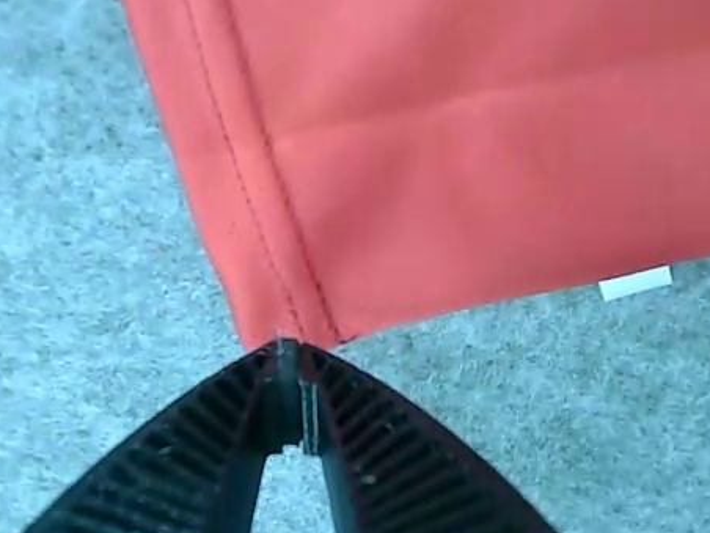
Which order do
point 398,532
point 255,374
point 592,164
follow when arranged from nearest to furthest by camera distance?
point 398,532
point 255,374
point 592,164

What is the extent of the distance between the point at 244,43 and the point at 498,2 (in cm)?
4.7

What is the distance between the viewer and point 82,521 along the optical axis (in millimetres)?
85

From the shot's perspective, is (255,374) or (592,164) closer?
(255,374)

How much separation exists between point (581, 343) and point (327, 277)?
5.8 centimetres

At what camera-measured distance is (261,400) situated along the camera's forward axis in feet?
0.375

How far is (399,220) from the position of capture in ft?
0.477

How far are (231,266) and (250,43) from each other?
0.045 m

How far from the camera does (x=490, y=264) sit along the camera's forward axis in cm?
14.9

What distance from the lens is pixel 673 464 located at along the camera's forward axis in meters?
0.174

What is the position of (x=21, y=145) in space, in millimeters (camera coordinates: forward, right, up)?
(138, -66, 24)

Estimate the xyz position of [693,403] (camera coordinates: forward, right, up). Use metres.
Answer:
(0.167, 0.076, -0.031)

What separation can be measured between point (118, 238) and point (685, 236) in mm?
116

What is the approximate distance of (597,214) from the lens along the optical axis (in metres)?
0.145

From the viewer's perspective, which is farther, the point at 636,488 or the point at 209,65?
the point at 636,488

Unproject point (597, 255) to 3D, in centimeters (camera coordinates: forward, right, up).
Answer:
(14.9, 5.0, 0.2)

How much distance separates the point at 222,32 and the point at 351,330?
67 millimetres

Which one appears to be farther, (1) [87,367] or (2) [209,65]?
(1) [87,367]

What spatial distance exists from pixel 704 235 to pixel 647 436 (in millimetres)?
51

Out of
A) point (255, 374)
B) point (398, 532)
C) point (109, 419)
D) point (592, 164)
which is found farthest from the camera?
point (109, 419)

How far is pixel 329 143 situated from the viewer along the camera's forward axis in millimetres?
138

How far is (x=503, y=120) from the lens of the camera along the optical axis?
0.448 ft

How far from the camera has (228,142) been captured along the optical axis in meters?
0.138
